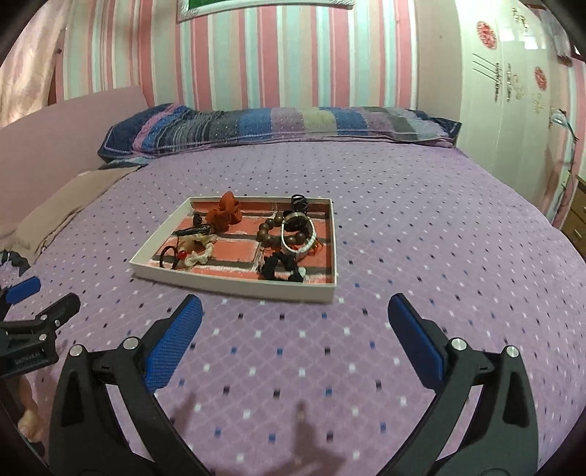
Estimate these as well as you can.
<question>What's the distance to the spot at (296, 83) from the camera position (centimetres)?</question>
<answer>Approx. 142.8 centimetres</answer>
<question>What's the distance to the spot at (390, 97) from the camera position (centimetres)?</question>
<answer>Approx. 145.1 centimetres</answer>
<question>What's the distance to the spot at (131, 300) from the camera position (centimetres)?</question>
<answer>Approx. 28.2 centimetres</answer>
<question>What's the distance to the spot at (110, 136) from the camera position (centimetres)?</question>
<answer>Approx. 98.2 centimetres</answer>
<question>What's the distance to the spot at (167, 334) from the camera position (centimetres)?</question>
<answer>Approx. 7.5 centimetres</answer>
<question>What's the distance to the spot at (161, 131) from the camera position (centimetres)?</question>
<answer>Approx. 108.1 centimetres</answer>
